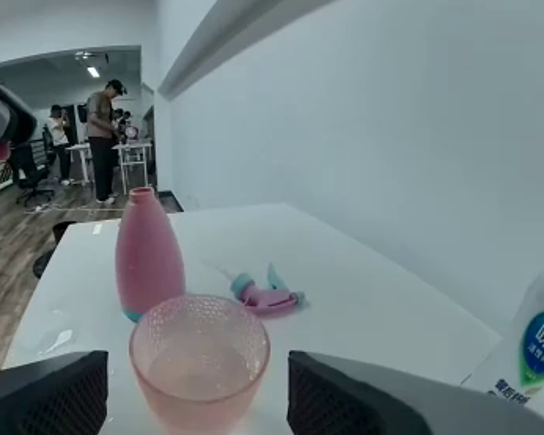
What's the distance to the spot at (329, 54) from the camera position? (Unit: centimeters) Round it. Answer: approx. 59 cm
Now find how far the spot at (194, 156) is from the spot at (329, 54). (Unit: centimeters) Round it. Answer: approx. 153 cm
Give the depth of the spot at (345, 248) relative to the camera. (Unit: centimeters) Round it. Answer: approx. 49 cm
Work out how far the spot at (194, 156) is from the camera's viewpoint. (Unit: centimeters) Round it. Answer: approx. 189 cm
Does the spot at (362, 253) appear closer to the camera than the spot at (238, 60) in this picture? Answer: yes
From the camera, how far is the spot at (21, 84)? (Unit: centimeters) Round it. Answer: approx. 271 cm
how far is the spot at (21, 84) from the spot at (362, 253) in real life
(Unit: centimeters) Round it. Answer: approx. 607 cm
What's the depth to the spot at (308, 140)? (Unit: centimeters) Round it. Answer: approx. 71 cm
